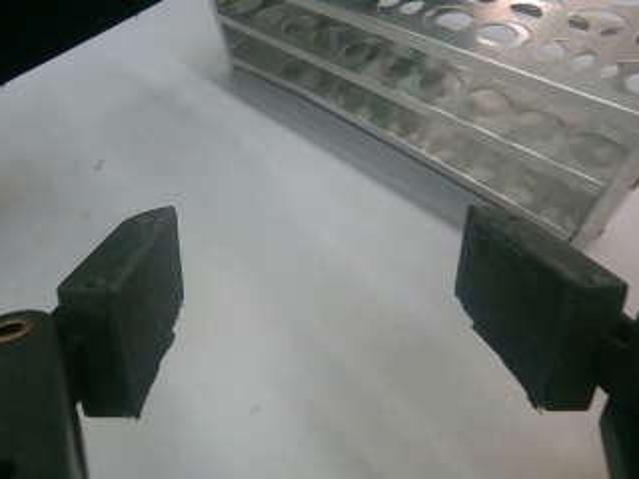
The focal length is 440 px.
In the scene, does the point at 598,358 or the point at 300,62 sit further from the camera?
the point at 300,62

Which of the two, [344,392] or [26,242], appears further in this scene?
[26,242]

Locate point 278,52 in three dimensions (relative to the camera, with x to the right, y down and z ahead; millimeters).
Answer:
(-25, -112, 259)

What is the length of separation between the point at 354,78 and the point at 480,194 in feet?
0.273

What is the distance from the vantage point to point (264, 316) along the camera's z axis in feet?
0.622

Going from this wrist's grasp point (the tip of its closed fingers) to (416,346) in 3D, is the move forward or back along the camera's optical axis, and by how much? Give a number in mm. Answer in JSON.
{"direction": "forward", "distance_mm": 64}

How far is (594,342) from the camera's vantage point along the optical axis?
75 millimetres

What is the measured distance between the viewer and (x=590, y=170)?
0.535 feet

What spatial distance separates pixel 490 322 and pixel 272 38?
209 mm

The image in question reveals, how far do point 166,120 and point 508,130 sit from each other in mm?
202

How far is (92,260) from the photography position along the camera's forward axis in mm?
74

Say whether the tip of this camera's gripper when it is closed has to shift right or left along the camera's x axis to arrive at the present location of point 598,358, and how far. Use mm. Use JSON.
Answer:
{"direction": "right", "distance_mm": 45}

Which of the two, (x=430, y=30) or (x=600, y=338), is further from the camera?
(x=430, y=30)

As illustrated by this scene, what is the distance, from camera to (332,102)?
0.810ft

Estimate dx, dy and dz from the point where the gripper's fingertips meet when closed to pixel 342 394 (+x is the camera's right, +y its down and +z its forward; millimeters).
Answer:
(8, 53, 55)

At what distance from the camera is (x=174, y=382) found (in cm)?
17.5

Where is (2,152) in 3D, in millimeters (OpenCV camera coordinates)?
(-211, -58, 274)

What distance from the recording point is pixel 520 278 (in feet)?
0.273

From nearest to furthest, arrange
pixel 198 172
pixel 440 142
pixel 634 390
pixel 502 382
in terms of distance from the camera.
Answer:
pixel 634 390 → pixel 502 382 → pixel 440 142 → pixel 198 172

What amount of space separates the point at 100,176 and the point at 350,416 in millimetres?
197

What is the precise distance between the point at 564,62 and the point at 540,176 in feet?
0.149

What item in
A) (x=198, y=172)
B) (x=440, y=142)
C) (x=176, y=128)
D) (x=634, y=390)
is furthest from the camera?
(x=176, y=128)

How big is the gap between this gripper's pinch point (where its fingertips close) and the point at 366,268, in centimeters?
8.9

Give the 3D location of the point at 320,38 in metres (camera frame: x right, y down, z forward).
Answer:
(0.000, -0.105, 0.227)

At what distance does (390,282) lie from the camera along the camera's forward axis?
0.636 ft

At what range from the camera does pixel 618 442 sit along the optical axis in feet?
0.226
